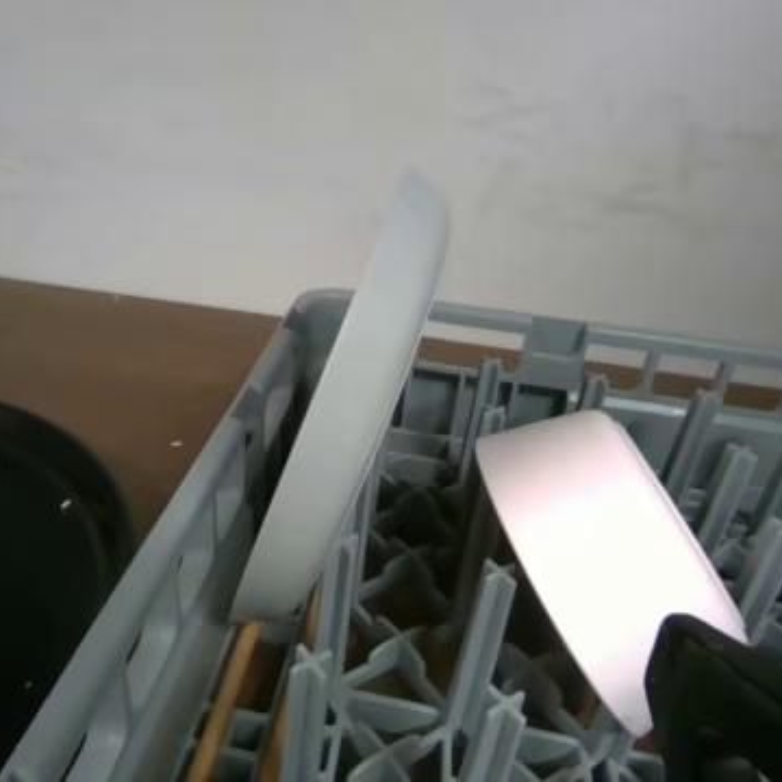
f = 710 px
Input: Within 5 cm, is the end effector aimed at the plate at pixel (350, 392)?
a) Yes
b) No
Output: a) Yes
